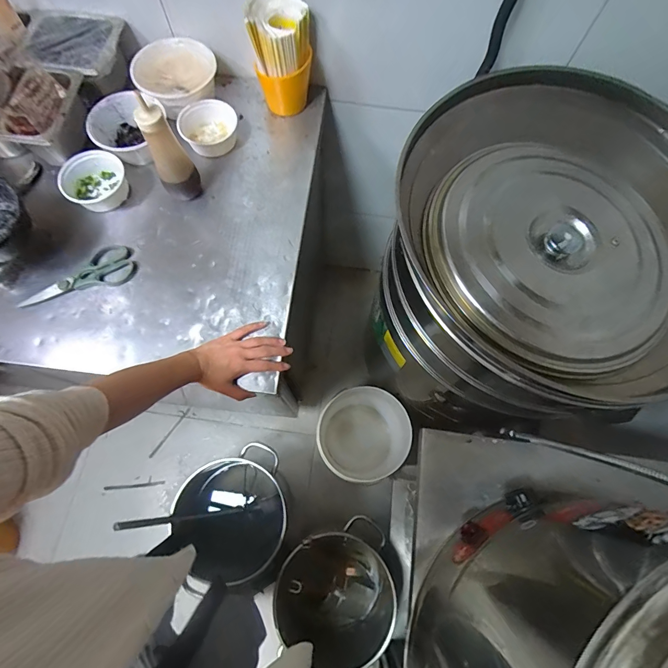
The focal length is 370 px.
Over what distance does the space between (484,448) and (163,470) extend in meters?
1.194

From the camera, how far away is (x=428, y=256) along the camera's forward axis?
634 millimetres

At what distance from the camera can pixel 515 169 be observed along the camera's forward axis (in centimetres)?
67.2

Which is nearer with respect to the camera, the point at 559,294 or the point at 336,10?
the point at 559,294

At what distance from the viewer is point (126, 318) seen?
2.141 ft

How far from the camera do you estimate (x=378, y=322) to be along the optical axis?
3.181 feet

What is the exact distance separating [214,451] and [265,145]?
1.068m

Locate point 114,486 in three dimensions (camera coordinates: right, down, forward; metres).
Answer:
(-0.776, 0.539, 1.306)

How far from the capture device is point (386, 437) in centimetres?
129.1

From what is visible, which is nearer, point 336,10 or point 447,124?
point 447,124

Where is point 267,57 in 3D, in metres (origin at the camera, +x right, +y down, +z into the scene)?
(-0.127, -0.533, 0.711)

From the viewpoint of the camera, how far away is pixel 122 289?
0.678 m

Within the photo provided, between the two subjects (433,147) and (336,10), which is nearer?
(433,147)

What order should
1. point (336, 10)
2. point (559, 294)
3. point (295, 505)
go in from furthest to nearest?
point (295, 505)
point (336, 10)
point (559, 294)

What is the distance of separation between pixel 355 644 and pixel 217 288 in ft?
3.559

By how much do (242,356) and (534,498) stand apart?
472 millimetres

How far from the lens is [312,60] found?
2.502ft

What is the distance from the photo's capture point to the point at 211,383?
59.1 centimetres

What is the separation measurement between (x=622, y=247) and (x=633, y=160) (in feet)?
0.691

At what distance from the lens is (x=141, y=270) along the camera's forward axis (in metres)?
0.690

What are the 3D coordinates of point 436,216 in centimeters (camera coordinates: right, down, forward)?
(18.0, -20.6, 64.7)

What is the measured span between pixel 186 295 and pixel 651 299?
2.604 ft

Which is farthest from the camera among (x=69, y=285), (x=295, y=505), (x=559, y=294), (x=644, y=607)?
(x=295, y=505)
